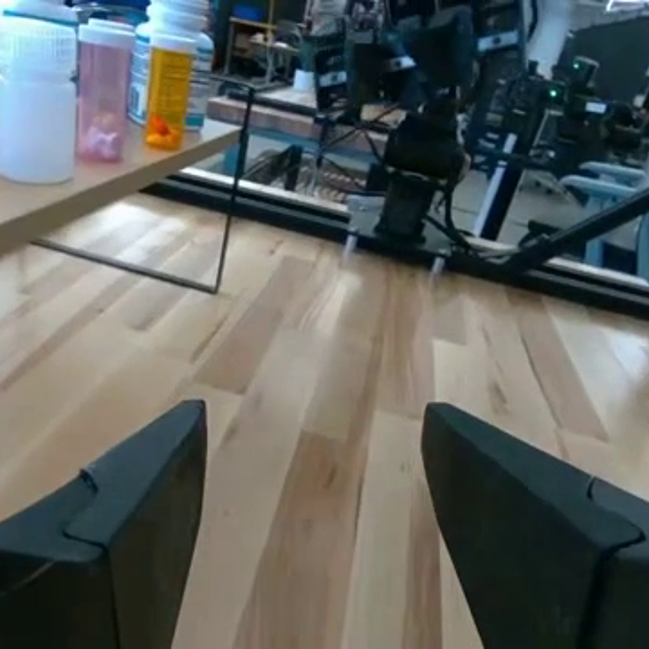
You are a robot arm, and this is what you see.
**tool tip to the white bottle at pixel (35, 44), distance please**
roughly 7.9 in

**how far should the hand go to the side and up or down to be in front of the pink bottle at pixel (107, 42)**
left by 3.5 in, then up by 3.5 in

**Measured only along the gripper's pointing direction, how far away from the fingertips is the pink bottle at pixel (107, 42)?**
roughly 8.2 in

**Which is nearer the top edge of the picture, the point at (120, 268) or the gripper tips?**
the point at (120, 268)

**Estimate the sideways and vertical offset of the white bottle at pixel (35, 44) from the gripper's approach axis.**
left by 4.0 in, then up by 3.3 in

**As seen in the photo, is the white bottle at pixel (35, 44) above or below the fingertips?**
above

